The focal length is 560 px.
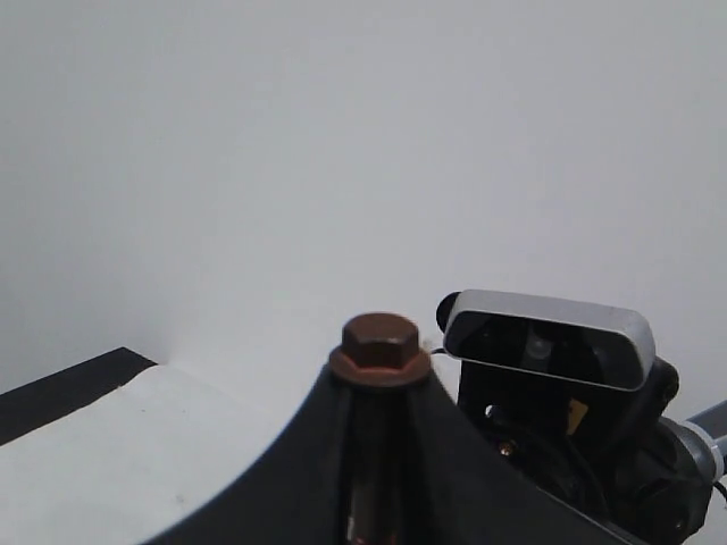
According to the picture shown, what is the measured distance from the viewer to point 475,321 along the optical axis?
214 mm

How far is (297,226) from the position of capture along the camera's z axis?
2.301 feet

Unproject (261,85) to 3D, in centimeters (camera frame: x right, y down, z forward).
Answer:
(-12.2, -19.4, 67.2)

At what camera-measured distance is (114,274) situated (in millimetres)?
815

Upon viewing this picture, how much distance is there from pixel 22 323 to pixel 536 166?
2.627ft

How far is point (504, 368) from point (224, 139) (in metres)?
0.572

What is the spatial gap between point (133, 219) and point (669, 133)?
661 millimetres

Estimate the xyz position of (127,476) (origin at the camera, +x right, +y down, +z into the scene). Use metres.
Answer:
(-0.258, 0.249, 0.618)

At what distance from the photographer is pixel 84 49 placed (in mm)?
740

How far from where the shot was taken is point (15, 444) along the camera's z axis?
0.608 metres

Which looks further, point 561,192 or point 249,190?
point 249,190

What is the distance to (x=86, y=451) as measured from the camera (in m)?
0.634

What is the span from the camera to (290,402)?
77.0 centimetres

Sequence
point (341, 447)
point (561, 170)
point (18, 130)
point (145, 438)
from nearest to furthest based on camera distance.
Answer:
1. point (341, 447)
2. point (561, 170)
3. point (145, 438)
4. point (18, 130)

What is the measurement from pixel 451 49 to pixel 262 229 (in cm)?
31.6

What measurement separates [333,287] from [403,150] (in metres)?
0.195

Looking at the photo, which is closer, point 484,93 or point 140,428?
point 484,93

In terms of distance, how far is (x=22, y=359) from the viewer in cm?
90.4

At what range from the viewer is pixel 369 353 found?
10.7 centimetres

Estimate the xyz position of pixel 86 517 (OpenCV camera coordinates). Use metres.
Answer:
(-0.269, 0.262, 0.549)

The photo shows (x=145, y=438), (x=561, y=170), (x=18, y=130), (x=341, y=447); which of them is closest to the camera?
(x=341, y=447)

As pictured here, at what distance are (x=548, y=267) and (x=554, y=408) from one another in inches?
16.11

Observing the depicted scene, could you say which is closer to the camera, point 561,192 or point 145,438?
point 561,192
